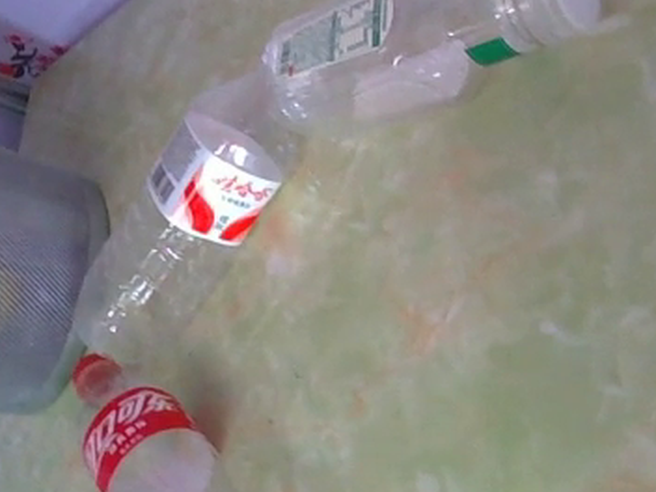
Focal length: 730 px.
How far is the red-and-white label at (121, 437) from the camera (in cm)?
38.5
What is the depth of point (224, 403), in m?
0.425
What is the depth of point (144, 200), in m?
0.433
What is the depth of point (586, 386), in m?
0.271
